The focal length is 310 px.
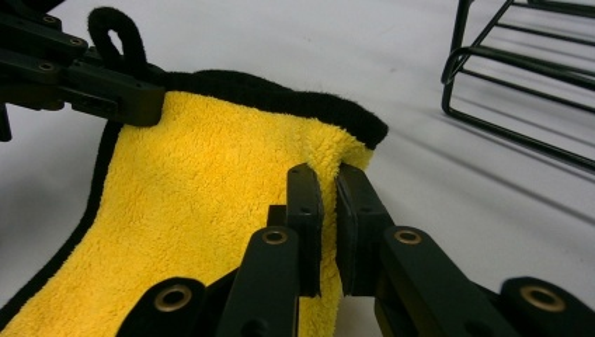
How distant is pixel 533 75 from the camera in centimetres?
16.9

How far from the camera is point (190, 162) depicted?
0.490ft

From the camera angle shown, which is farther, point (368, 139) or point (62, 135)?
point (62, 135)

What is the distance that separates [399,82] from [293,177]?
131mm

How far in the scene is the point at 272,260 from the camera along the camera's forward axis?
0.060 metres

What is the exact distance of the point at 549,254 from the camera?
12.4cm

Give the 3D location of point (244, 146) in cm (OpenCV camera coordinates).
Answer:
(-2.3, -0.9, 13.5)

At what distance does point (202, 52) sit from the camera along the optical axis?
264 mm

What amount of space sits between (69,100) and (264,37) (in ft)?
0.512

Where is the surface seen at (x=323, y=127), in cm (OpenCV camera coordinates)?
(0.8, -1.3, 9.6)

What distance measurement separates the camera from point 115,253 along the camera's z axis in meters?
0.155

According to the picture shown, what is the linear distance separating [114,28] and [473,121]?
0.183 m

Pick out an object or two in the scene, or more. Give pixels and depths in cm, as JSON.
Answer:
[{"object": "cloth", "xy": [204, 211], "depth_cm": 13.4}]

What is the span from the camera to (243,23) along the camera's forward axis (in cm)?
27.1

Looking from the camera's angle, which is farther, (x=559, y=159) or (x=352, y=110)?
(x=559, y=159)

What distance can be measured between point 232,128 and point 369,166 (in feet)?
0.247

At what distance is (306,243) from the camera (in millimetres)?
74

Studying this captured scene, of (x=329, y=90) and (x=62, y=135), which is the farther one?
(x=62, y=135)
